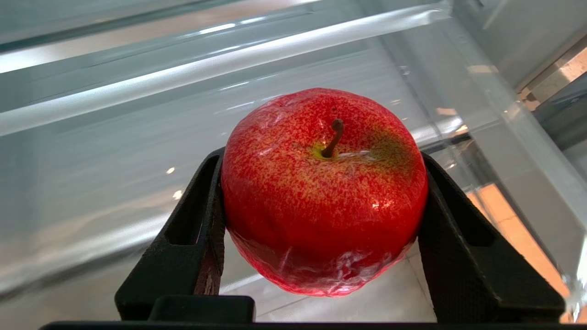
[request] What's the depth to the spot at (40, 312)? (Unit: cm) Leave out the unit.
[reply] 24.8
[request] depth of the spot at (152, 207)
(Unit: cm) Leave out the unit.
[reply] 23.8
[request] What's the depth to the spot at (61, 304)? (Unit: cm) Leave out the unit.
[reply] 25.0
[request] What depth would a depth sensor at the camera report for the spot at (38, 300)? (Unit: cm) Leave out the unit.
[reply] 24.7
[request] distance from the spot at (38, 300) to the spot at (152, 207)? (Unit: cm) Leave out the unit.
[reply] 12.9
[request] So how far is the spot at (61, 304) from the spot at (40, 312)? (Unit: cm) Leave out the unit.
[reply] 1.7
